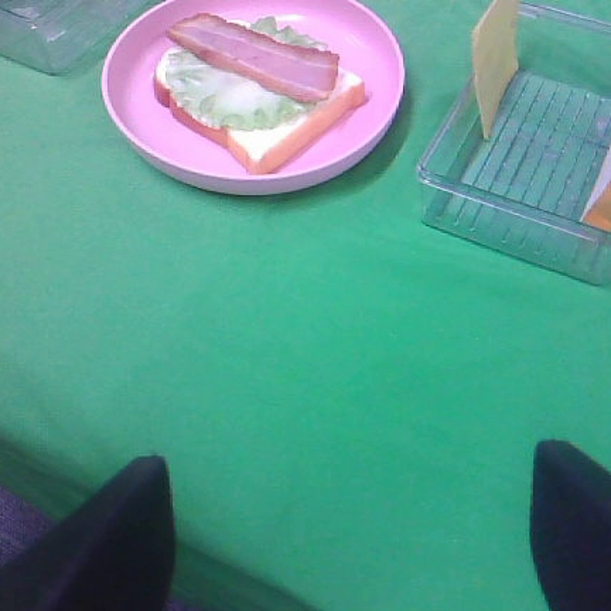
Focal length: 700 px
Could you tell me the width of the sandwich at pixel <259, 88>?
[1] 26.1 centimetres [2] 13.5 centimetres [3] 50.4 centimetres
[2]
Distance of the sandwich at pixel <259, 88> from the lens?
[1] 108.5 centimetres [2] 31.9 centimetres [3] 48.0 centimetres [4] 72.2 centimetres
[3]
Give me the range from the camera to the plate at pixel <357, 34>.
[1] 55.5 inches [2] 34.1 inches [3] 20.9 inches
[3]
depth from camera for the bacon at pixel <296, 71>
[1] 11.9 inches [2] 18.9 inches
[2]
